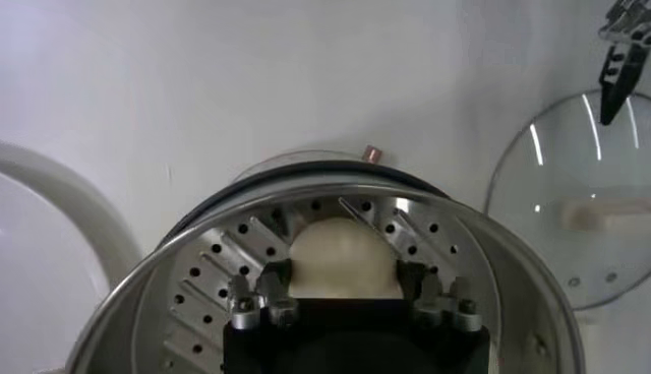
Please compare pixel <594, 39> and the perforated floor @ <209, 275> and say which is nearer to the camera.

the perforated floor @ <209, 275>

Estimate, in the real 3D scene, the distance from pixel <302, 135> to pixel <576, 39>.

approx. 33.5cm

From this vantage point, how far off is pixel <49, 308>?

approx. 35.8cm

Tell me how far it is between pixel <43, 325> and the perforated floor @ <209, 275>.

approx. 28.2cm

I'd like the distance from the camera to pixel <43, 325>.

approx. 36.2cm

How far back from the lens is pixel <343, 53>?

approx. 35.2cm

Can you tell how far pixel <302, 135> is from the camera?

approx. 36.3cm

